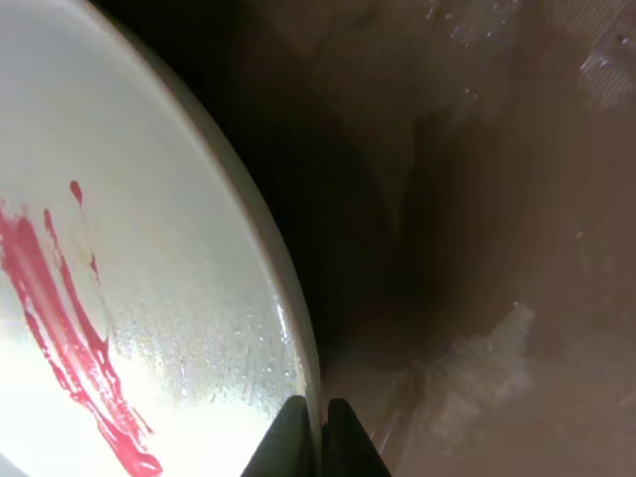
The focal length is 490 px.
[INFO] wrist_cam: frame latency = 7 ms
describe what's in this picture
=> A close-up of a pale round plate with red smears on it, on a brown shiny surface, with two dark gripper tips at the bottom edge.
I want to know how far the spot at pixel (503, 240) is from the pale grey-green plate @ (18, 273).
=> Estimated: 11.4 cm.
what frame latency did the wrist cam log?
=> 7 ms
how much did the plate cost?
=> Can't tell from a photo.
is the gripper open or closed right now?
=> It looks closed or nearly so, with the two dark fingertips close together at the bottom edge.
